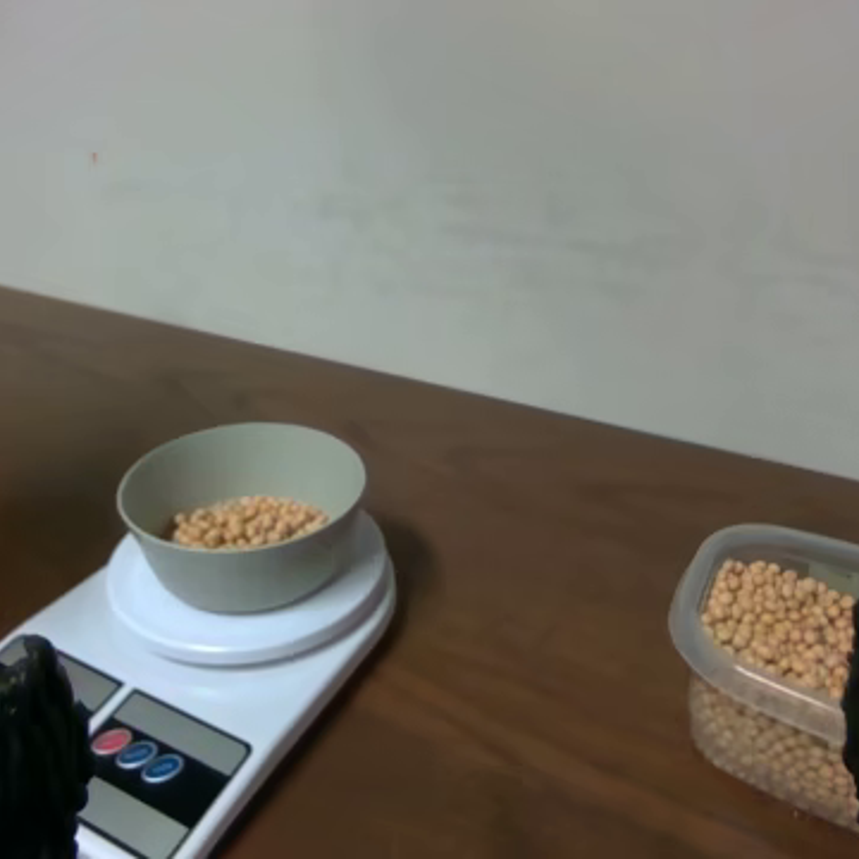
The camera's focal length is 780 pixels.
The off-center distance of the bowl at (285,461) from the gripper centerline is 0.09 m left.
Distance from the claw tips to the scale at (204,688) is estimated at 0.28 m.
Only counting the approach direction, the bowl at (285,461) is forward of the fingertip plane by 0.32 m.
